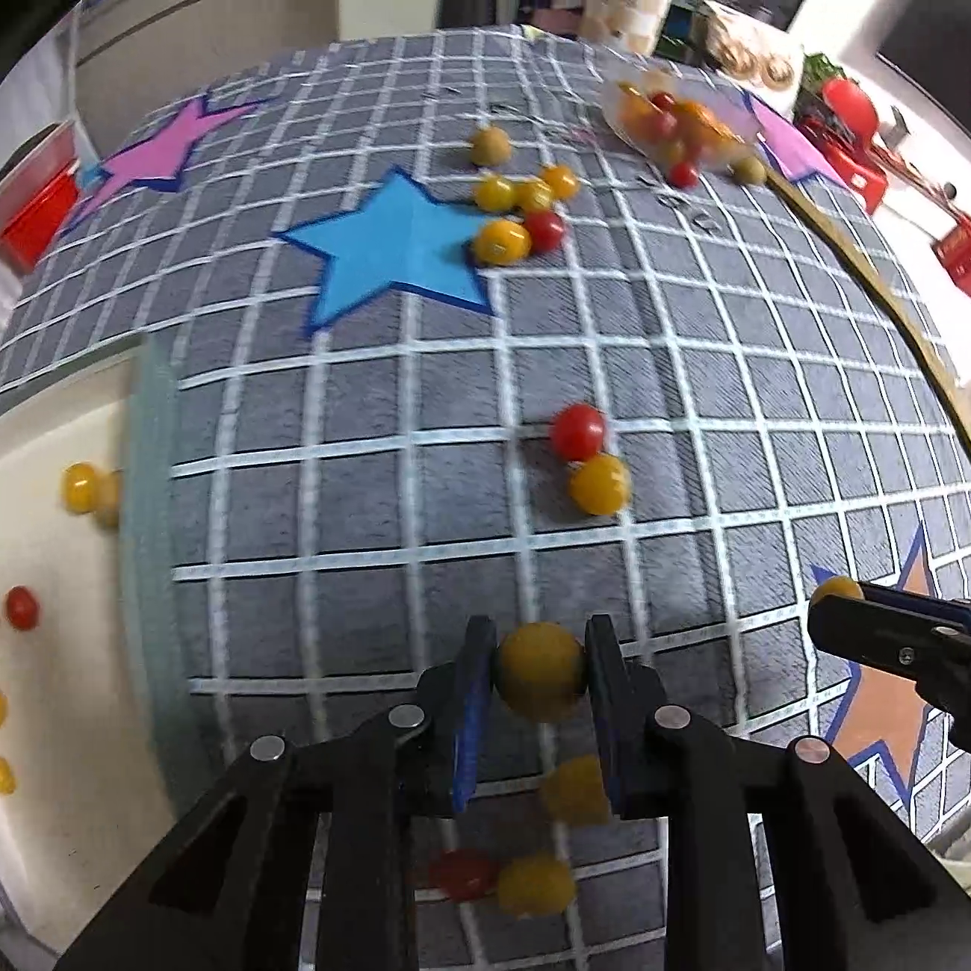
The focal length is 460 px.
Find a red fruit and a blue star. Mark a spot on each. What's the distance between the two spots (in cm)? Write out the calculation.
Red fruit: pixel (575, 433), depth: about 16.1 cm
Blue star: pixel (401, 240), depth: about 19.5 cm
Offset in the image plane: about 13.6 cm
Depth offset = 19.5 - 16.1 = 3.4 cm
Straight-line distance = sqrt(offset in the image plane^2 + depth offset^2) = sqrt(13.6^2 + 3.4^2) = 14.0 cm
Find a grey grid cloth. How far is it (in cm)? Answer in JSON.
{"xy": [368, 487], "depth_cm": 16.0}
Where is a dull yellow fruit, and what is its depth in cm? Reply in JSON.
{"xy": [534, 884], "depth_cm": 11.4}
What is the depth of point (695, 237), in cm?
23.0
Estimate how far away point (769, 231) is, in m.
0.25
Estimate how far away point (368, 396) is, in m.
0.17
